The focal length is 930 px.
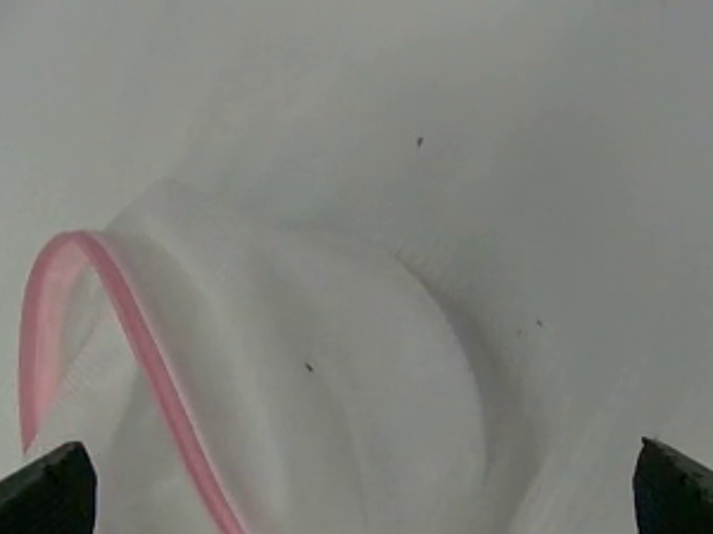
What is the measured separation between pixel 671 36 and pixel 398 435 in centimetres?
17.9

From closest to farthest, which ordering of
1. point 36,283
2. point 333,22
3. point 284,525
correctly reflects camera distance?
1. point 284,525
2. point 36,283
3. point 333,22

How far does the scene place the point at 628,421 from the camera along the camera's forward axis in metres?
0.323

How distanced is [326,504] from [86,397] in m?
0.108

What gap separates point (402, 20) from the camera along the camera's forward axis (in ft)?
1.212

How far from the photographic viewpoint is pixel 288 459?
0.810 feet

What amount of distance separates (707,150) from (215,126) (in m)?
0.190

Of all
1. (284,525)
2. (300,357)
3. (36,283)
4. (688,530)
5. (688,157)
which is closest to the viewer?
(688,530)

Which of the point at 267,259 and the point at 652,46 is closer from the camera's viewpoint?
the point at 267,259

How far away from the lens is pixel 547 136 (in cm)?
34.7

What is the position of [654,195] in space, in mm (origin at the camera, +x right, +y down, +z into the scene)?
(107, -25, 334)

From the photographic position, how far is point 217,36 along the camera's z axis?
389mm

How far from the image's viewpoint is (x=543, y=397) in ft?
1.089

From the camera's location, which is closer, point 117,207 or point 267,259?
point 267,259

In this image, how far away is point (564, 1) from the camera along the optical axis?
1.161 feet

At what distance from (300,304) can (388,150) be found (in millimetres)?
106

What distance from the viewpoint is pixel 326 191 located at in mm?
366

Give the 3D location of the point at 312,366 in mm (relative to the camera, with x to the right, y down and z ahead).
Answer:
(-13, 29, 266)

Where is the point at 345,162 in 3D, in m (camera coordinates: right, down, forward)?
(-0.004, -0.040, 0.366)

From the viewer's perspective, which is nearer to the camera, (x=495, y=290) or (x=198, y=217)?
(x=198, y=217)

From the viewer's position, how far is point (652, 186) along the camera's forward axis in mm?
334

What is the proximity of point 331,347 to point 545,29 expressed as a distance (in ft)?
0.519

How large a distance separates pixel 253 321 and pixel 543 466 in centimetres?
13.0
